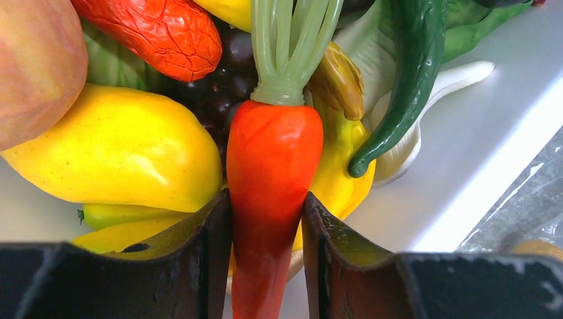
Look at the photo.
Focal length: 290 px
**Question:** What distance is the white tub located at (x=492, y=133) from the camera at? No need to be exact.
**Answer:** Its depth is about 15 cm.

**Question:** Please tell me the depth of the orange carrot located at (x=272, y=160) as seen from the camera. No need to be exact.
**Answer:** The depth is 11 cm.

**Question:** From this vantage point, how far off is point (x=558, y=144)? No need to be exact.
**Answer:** 35 cm or so.

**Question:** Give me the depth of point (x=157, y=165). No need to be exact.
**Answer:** I'd estimate 13 cm.

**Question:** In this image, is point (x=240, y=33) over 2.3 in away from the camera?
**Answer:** Yes

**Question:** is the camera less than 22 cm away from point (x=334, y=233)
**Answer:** Yes

